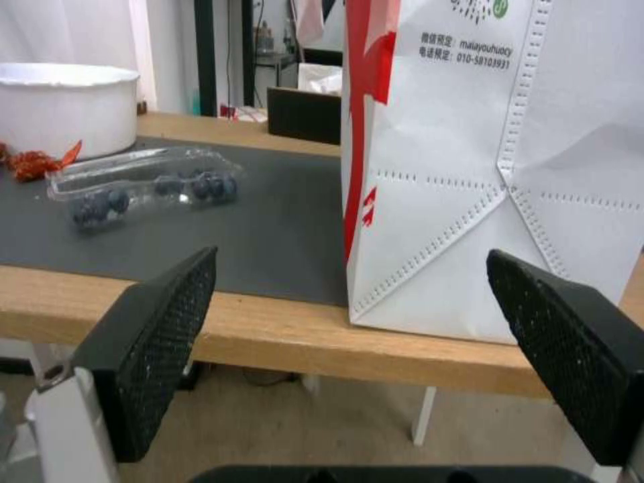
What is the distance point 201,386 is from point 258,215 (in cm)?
98.3

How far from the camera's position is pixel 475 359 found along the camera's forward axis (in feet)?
0.792

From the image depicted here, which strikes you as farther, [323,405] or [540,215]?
[323,405]

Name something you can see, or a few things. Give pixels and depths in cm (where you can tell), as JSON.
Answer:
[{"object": "clear takeout container", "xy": [144, 184]}, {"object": "takeout bag", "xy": [496, 168], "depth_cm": 19.5}]

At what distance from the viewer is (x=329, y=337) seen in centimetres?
25.0

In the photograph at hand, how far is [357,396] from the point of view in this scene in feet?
4.056

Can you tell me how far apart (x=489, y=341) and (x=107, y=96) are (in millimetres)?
585

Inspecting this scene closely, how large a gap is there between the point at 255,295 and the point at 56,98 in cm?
41.0

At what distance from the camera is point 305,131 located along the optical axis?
716 millimetres

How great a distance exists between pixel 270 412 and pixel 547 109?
1.139m

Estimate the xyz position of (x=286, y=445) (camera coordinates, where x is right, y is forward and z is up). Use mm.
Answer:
(-121, 1069, -496)

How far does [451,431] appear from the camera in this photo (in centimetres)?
116.2

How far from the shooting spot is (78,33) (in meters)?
0.781

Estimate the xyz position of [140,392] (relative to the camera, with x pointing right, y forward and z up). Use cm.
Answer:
(-4.3, 7.6, -2.6)

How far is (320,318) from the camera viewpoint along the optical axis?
0.878 ft

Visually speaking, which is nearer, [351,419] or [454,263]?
[454,263]

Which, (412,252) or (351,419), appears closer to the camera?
(412,252)

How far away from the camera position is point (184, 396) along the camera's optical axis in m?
1.172
